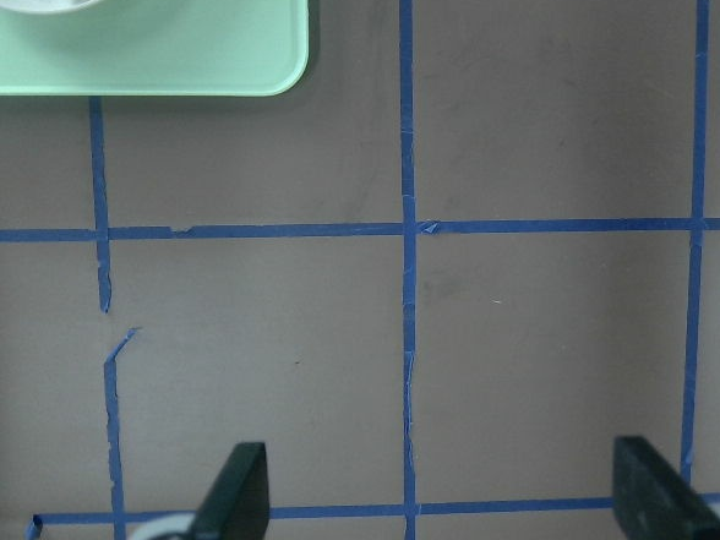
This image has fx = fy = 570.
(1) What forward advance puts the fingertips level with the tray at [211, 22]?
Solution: approximately 29.9 cm
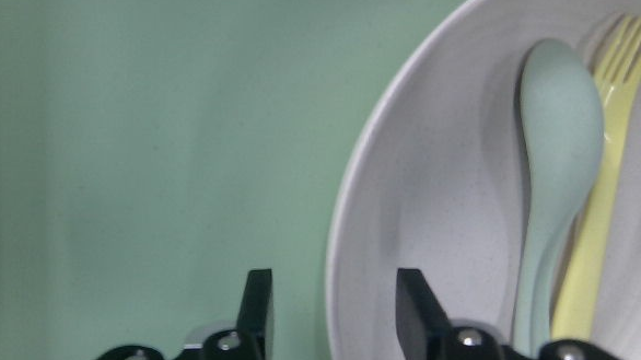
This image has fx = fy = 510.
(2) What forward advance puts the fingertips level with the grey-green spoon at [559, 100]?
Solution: approximately 4.4 cm
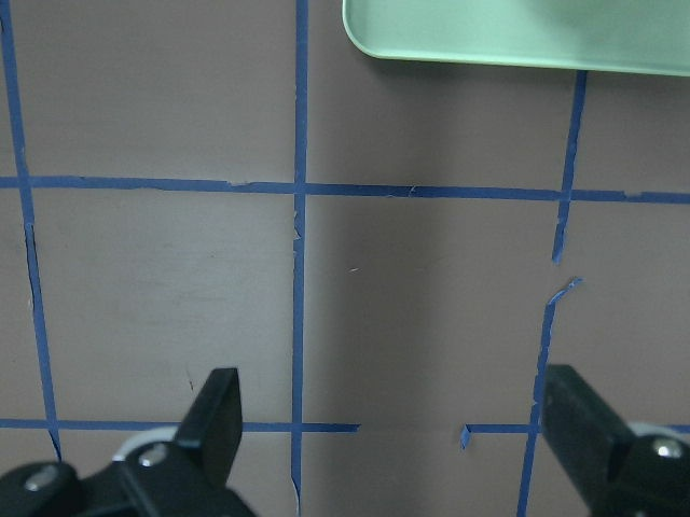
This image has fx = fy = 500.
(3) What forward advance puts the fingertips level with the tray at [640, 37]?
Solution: approximately 31.1 cm
